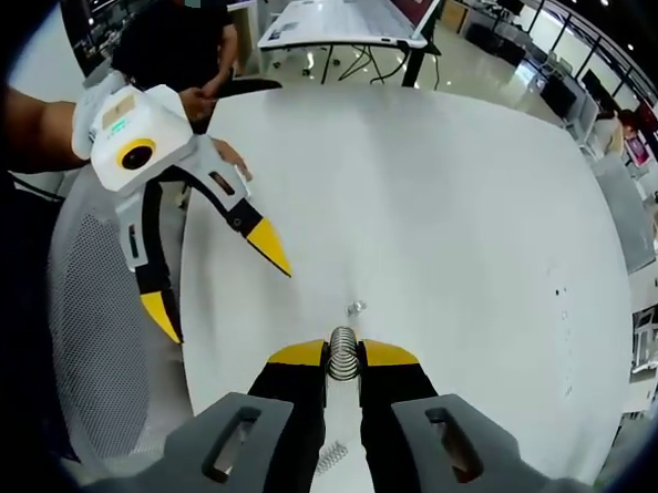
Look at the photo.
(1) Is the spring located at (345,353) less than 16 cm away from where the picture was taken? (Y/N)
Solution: Y.
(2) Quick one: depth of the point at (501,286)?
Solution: Roughly 26.7 cm from the viewpoint.
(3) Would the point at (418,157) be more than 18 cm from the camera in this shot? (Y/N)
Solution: Y.
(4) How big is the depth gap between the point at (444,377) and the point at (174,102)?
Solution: Depth difference is 11.6 cm.
